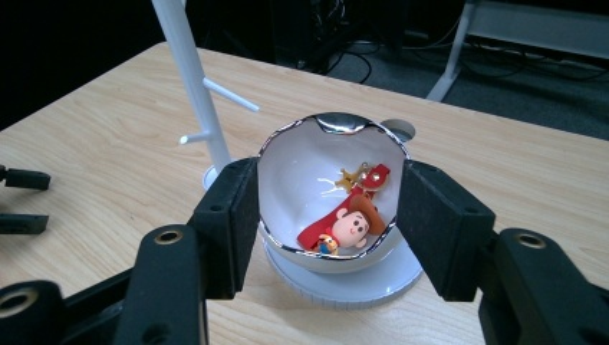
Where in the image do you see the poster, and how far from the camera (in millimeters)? Poster not found.
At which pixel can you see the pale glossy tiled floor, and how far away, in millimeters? Not found.
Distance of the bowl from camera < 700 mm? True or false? True.
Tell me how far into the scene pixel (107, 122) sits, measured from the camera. Around 479 mm.
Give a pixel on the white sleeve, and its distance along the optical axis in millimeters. Not in frame.
